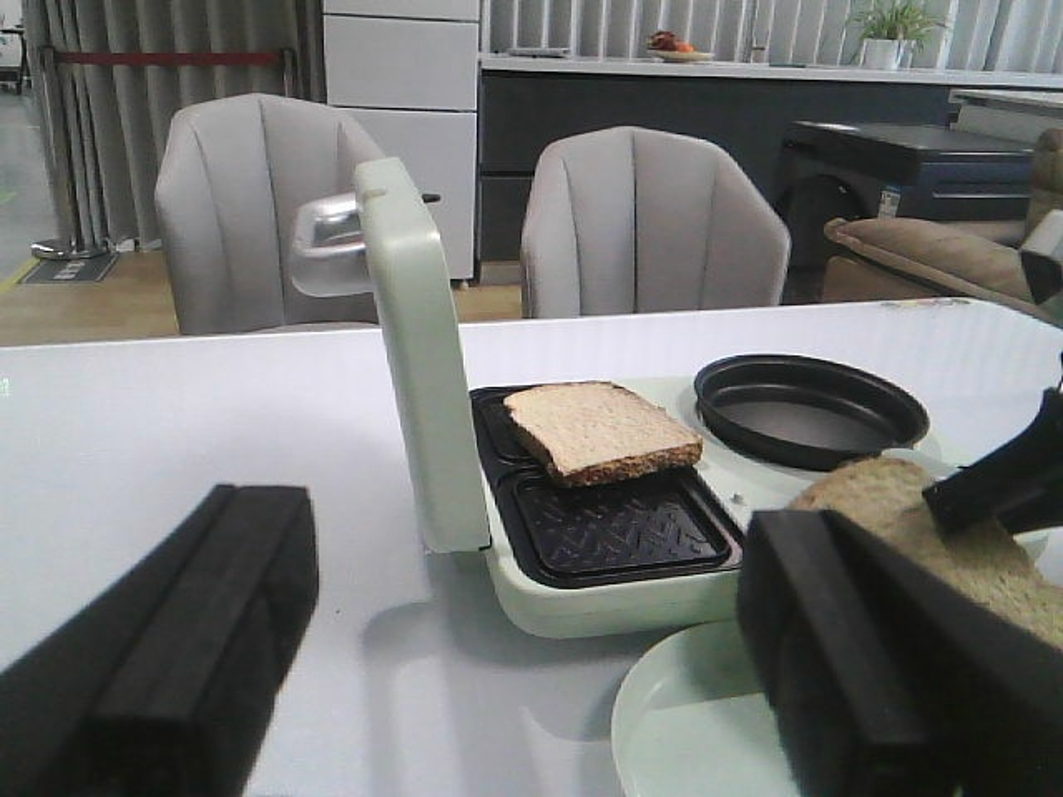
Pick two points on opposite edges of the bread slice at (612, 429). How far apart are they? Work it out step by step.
True size ≈ 10.9 cm
Opposite edges: (521, 440), (678, 422)
Size in pixels = sqrt((678 - 521)^2 + (440 - 422)^2) = 158 px
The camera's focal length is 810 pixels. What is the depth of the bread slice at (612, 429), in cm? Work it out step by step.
Depth = focal length * true size / size in pixels = 810 * 10.9 / 158 = 55.9 cm
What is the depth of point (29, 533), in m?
0.540
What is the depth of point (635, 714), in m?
0.402
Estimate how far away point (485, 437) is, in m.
0.565
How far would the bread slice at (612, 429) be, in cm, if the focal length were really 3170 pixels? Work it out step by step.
Depth = focal length * true size / size in pixels = 3170 * 10.9 / 158 = 218.7 cm
